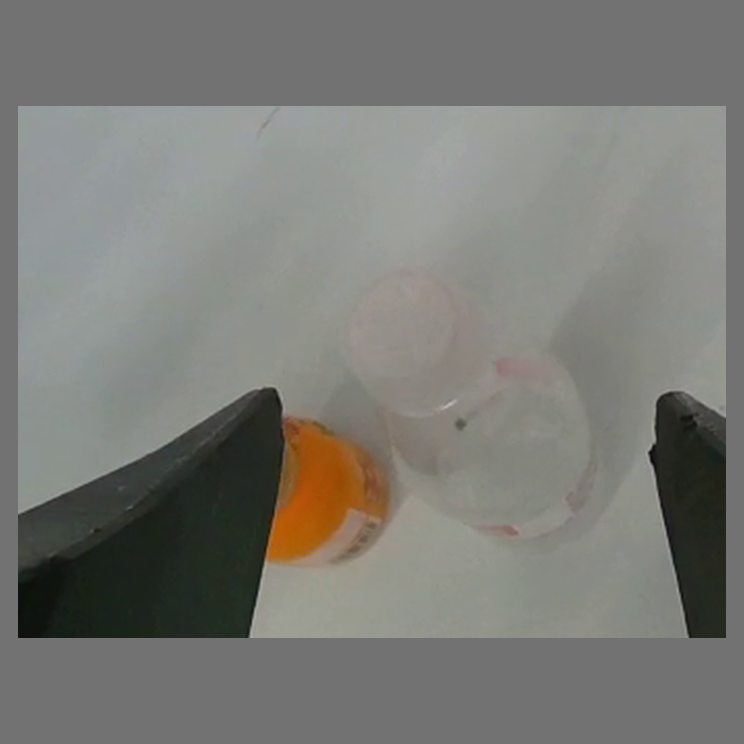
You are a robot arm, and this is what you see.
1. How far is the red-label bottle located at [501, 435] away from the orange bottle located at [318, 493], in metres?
0.118
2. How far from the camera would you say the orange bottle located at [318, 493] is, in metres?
0.333
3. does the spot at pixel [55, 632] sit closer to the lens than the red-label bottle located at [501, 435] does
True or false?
True
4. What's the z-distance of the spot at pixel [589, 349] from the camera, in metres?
0.400
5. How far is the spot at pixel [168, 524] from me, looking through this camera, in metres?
0.100
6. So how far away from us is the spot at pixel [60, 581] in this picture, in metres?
0.076
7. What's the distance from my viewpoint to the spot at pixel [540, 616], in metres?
0.372
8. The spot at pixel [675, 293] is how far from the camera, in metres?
0.395
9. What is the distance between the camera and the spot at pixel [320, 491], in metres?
0.333
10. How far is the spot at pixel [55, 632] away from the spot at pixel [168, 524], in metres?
0.025
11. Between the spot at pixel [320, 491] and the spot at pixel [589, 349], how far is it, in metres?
0.158
